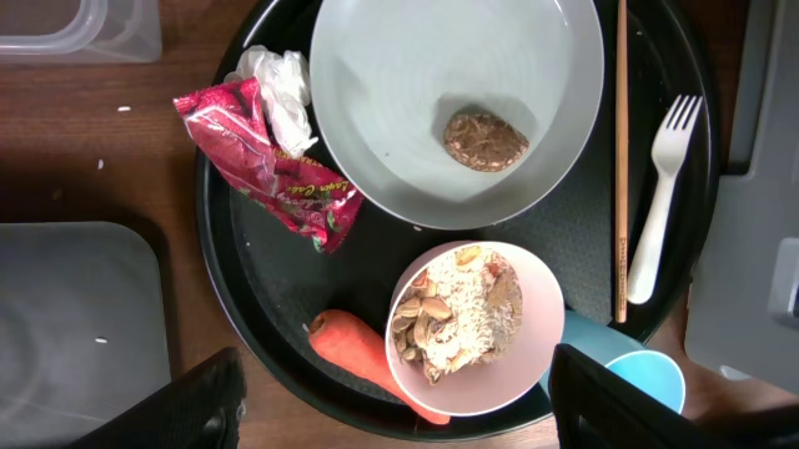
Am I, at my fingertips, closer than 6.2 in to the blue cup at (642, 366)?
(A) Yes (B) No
B
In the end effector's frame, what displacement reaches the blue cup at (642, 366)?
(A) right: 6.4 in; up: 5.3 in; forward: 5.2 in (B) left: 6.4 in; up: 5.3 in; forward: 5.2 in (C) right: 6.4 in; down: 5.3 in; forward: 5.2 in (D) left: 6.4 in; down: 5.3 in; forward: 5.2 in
C
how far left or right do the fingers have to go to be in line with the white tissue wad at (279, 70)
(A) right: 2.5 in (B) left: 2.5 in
B
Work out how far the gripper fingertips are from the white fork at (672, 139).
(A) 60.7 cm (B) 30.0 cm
B
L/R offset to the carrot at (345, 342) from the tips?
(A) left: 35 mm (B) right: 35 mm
A
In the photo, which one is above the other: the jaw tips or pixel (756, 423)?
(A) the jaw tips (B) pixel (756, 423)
A
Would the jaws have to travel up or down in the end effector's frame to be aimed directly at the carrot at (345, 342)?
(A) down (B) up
A
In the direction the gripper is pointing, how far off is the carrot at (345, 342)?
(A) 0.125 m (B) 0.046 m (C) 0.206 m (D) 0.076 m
A
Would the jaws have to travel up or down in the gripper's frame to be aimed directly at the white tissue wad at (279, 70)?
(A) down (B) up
B
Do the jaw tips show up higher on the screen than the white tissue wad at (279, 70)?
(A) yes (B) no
B
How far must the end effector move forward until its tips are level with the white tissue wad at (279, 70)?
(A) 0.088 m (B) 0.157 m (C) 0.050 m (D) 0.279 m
B
